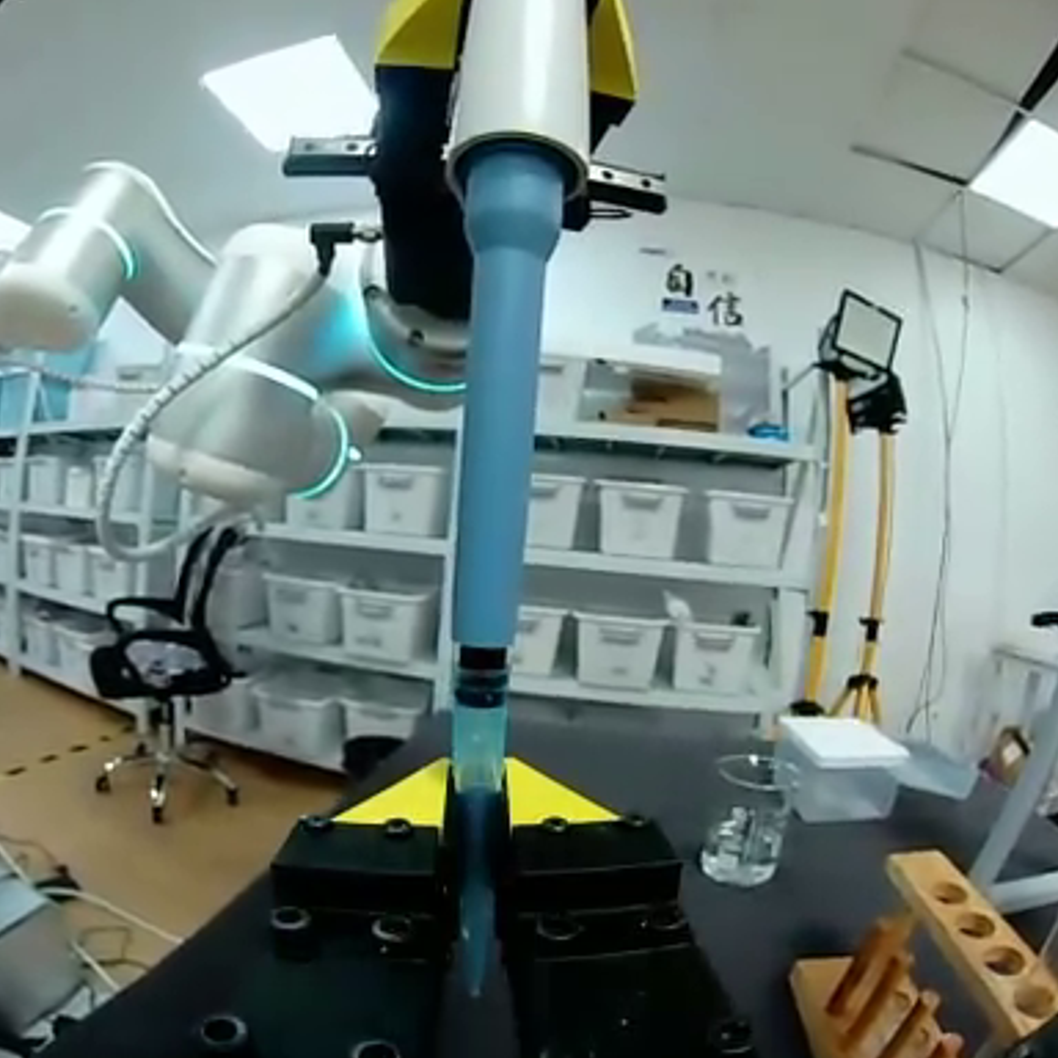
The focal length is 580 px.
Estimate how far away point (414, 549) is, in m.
1.934
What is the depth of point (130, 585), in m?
2.226
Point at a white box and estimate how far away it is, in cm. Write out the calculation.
Pixel: (643, 513)
Edge pixels: (601, 516), (678, 523)
Size in pixels = √((678 - 601)² + (523 - 516)²) = 77 px
Real size ≈ 24.9 cm
Depth = focal length · real size / size in pixels = 580 · 24.9 / 77 = 187.6 cm
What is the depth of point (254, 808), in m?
1.739
